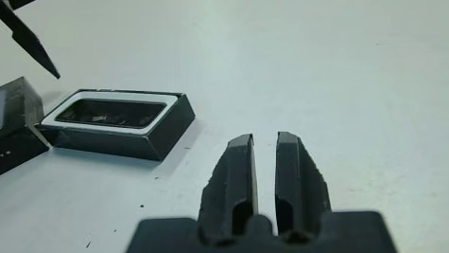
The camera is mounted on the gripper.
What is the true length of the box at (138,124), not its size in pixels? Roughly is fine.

Around 11 cm long.

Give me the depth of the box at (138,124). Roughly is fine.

18 cm.

